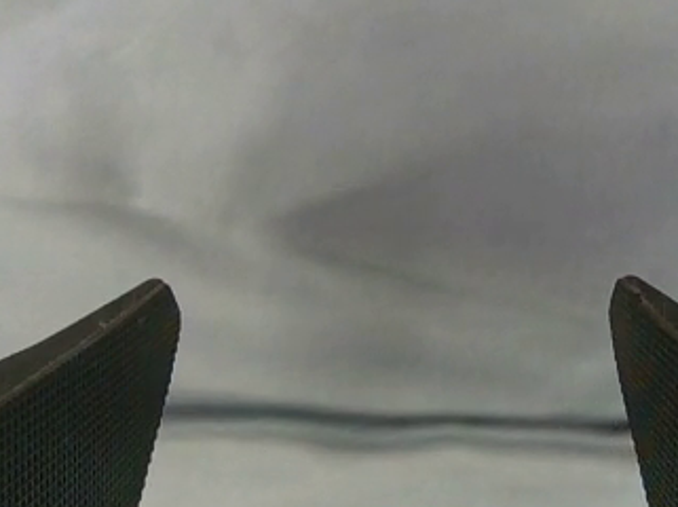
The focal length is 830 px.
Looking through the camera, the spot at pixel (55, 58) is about 18 centimetres away.
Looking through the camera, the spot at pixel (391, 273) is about 18 centimetres away.
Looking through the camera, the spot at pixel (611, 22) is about 15 centimetres away.
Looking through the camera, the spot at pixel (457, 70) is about 16 centimetres away.
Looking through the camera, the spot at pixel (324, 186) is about 17 centimetres away.
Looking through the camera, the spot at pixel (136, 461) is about 14 centimetres away.
